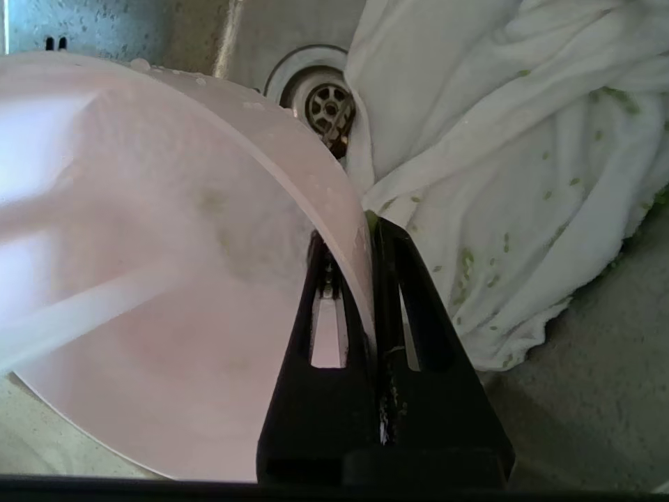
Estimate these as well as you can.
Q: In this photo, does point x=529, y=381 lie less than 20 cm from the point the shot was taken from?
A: No.
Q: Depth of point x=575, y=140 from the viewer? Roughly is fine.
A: The depth of point x=575, y=140 is 35 cm.
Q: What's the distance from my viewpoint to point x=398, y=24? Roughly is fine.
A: The estimated depth of point x=398, y=24 from the camera is 37 cm.
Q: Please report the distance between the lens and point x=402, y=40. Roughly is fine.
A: Point x=402, y=40 appears at a camera distance of 37 cm.
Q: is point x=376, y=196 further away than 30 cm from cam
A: Yes.
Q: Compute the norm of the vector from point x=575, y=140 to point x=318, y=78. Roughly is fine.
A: A straight line from point x=575, y=140 to point x=318, y=78 would be 23 cm long.
